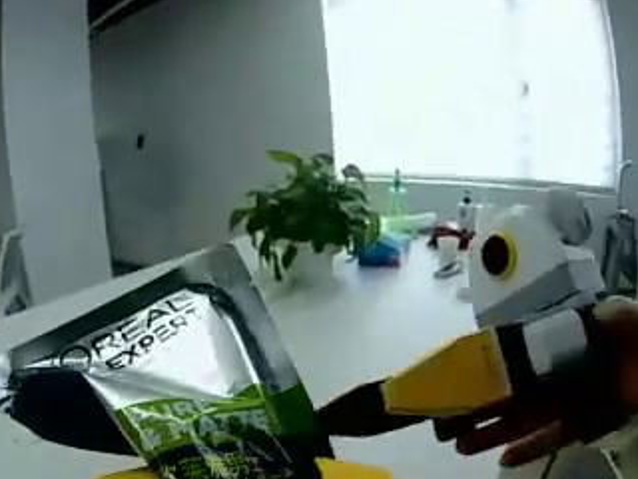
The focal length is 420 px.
How far back from the lens is the potted plant in centimeters? No need to be exact. Don't use digits. One hundred four centimetres.
what is distance of the surface at x=174, y=114 to the camera
In centimeters, please. No need to be exact. Don't use digits. Three hundred twenty-one centimetres.
Estimate how far from the lens the surface at x=136, y=364 is. In centimeters, please. No need to be exact. Don't use digits. Eleven centimetres.
